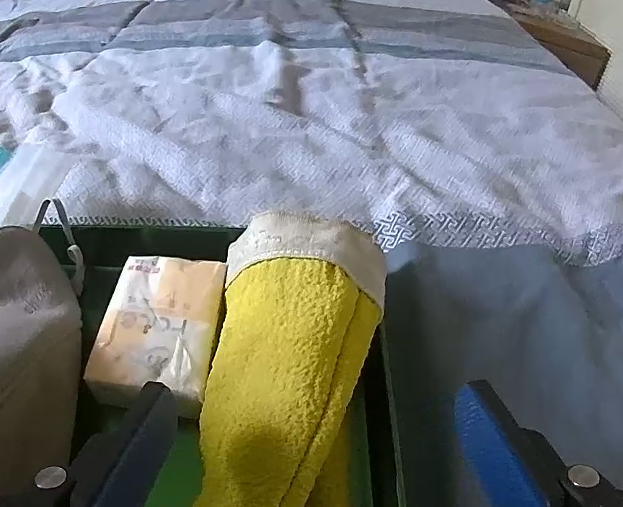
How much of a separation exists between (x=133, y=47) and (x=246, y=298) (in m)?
0.439

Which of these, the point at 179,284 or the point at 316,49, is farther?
the point at 316,49

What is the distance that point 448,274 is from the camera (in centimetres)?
24.6

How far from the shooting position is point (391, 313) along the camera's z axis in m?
0.221

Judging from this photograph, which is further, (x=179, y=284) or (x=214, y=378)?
(x=179, y=284)

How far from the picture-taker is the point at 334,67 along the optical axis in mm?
444

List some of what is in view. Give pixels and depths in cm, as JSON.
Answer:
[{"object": "yellow towel", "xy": [280, 426], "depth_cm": 13.7}]

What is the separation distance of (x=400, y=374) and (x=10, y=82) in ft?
1.648

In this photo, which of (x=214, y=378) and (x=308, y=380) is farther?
(x=214, y=378)

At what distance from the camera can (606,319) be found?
0.241 meters

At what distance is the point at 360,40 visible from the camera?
1.708 feet

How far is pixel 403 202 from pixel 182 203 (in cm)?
14.1

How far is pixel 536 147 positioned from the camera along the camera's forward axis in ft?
1.208

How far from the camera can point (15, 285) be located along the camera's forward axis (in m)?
0.177

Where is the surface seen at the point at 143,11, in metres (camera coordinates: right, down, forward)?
(-0.258, -0.374, 0.595)

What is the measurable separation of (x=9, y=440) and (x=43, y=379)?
0.030 meters

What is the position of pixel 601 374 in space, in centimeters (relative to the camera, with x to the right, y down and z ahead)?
(16.3, 6.6, 21.0)

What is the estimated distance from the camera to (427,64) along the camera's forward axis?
480 millimetres
